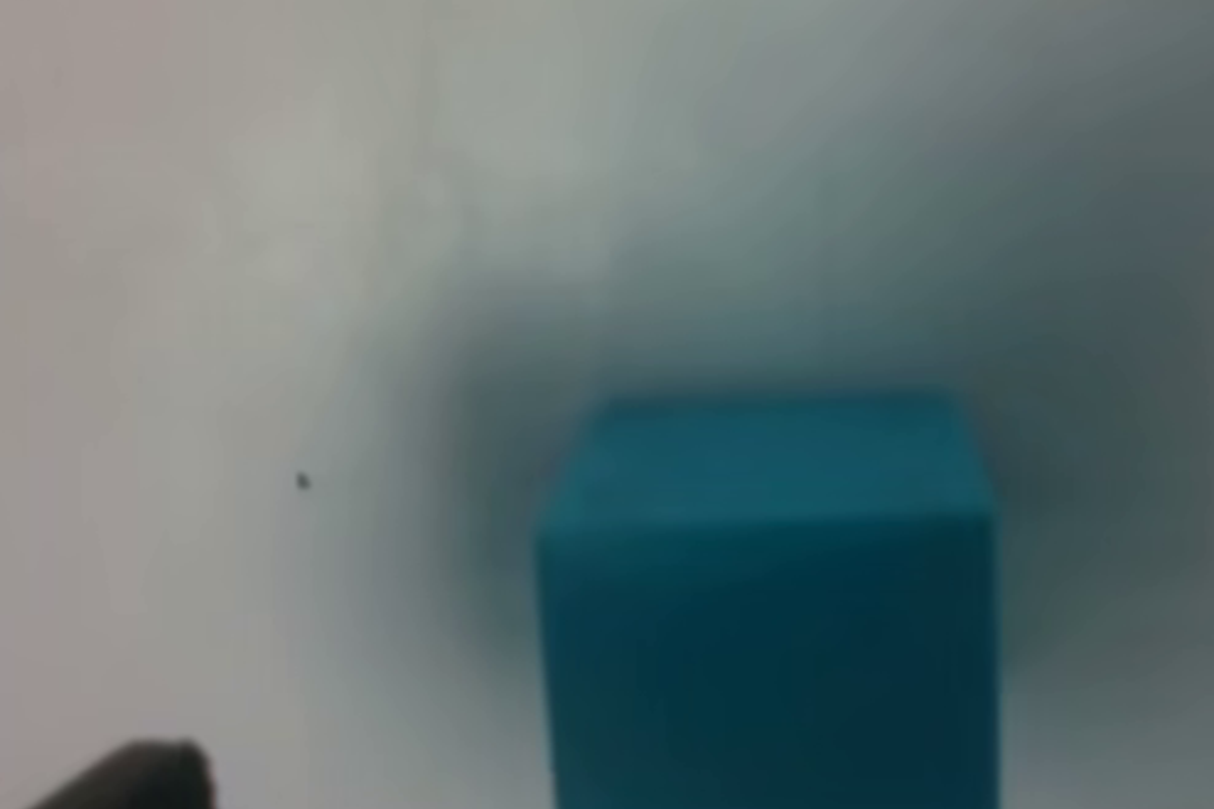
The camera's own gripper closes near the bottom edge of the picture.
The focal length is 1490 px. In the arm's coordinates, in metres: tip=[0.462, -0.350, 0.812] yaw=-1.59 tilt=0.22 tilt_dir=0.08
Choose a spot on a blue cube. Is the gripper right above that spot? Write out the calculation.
Blue cube: pixel (772, 662)
Going straight down, the gripper lands at: (800, 757)
Gap right in the image ≈ -0.002 m
Gap up in the image ≈ 0.009 m
Image right, in the arm's axes = (cos(yaw), sin(yaw)) = (cos(-1.59), sin(-1.59)) = (-0.019, -1.000)
Image up, in the arm's axes = (-sin(yaw), cos(yaw)) = (1.000, -0.019)
Move = gap right × image right + gap up × image up = -0.002 × (-0.019, -1.000) + 0.009 × (1.000, -0.019) = (0.009, 0.002) m
Target = tip + move = (0.462, -0.350) + (0.009, 0.002) = (0.471, -0.348) m
Distance to move = √(0.009² + 0.002²) = 0.009 m
Lined up (within 0.02 m)? 0.009 < 0.02, so yes
